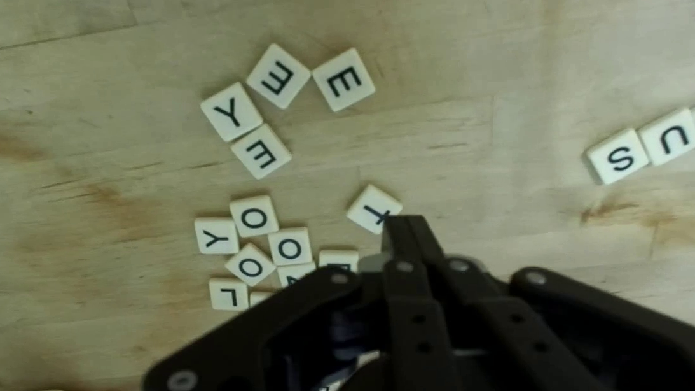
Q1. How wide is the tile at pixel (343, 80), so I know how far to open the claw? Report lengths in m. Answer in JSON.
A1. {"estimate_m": 0.019}

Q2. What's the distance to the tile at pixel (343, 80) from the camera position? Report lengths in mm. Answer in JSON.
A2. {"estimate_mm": 177}

